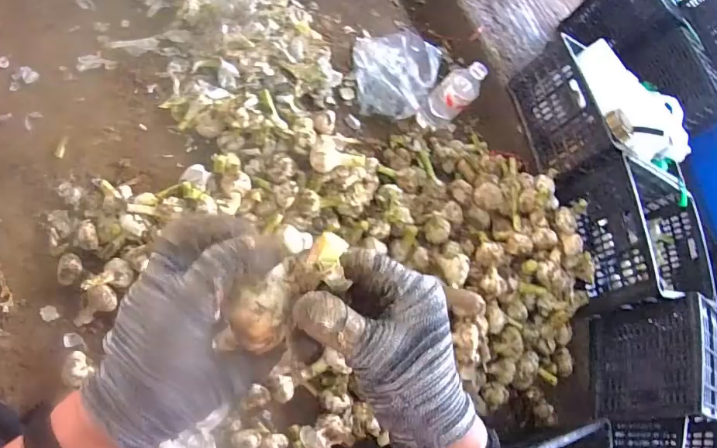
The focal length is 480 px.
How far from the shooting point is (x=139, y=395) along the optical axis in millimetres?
204

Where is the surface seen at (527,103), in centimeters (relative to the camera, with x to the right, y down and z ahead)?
(41.0, -29.3, 106.2)

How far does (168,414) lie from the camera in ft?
0.691

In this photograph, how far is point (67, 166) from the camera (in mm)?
671

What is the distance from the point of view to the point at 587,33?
3.880 feet

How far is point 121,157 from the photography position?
717 mm

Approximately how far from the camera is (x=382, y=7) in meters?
1.157

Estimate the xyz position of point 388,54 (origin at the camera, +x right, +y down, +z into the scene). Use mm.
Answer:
(86, -378, 1026)

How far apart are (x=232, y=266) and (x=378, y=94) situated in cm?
83.4

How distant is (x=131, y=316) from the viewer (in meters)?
0.214

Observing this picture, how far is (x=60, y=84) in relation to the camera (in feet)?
2.379

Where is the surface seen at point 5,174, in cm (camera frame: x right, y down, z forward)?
(-55.6, -11.0, 62.4)

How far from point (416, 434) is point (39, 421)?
8.34 inches

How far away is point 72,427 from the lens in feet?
0.646
